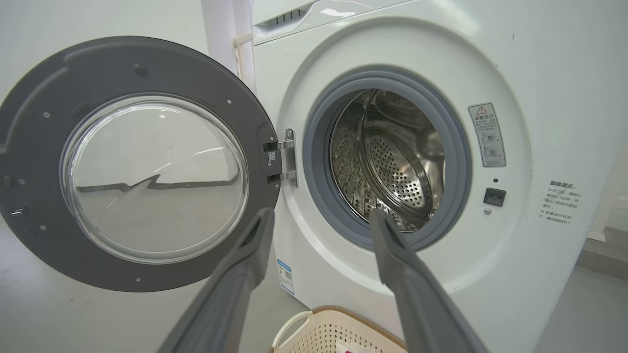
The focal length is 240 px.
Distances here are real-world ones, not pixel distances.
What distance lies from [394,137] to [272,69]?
42.2 cm

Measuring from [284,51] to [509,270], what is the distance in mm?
512

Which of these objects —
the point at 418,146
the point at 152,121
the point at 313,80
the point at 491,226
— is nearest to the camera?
the point at 491,226

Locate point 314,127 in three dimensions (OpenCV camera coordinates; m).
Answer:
(0.005, -0.096, 0.499)

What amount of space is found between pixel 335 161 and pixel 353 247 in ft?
0.717

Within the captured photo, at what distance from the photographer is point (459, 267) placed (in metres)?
0.365

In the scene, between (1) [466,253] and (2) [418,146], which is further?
(2) [418,146]

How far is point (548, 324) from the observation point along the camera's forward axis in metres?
0.284

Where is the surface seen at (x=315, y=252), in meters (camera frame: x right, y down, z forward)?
(0.009, 0.188, 0.578)

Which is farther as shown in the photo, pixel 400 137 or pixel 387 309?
pixel 400 137

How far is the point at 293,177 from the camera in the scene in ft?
1.912

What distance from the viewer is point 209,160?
445mm

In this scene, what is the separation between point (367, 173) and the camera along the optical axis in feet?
2.556

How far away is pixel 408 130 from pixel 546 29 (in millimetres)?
486

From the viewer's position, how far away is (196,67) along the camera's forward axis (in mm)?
407

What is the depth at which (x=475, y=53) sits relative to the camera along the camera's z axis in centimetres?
27.5

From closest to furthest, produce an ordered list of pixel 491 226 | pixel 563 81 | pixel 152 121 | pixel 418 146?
pixel 563 81 → pixel 491 226 → pixel 152 121 → pixel 418 146

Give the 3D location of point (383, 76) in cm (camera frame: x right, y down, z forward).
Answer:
(11.0, -15.0, 36.8)

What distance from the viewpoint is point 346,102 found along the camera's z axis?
489mm

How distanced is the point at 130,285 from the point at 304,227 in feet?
1.194

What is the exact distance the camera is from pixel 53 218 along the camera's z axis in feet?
1.137

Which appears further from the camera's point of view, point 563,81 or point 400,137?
point 400,137

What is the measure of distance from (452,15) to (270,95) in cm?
36.9
